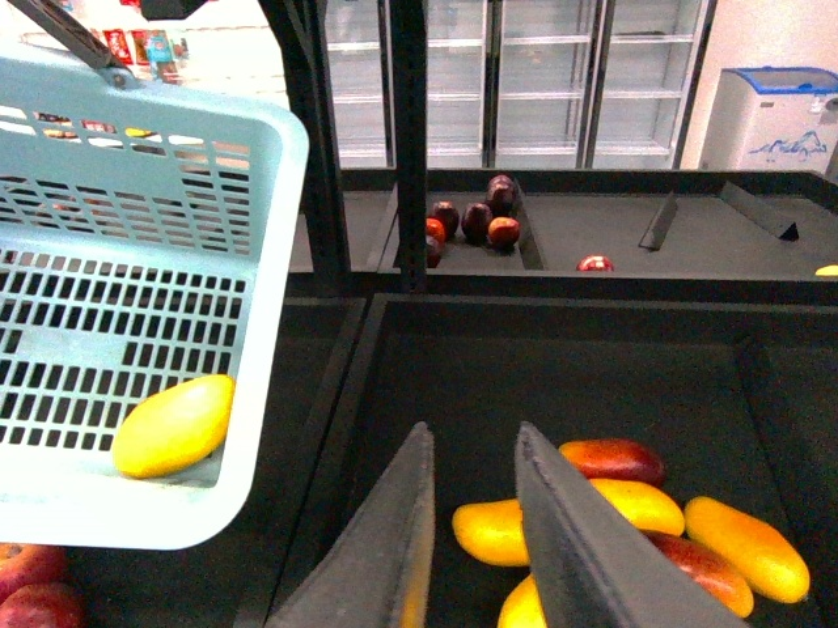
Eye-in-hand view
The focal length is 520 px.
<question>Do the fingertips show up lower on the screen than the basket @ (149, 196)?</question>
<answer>yes</answer>
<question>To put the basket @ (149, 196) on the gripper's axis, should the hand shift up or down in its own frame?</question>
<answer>down</answer>
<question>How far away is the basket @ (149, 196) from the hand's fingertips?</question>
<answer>~42.3cm</answer>
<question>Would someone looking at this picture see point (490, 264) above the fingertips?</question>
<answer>yes</answer>
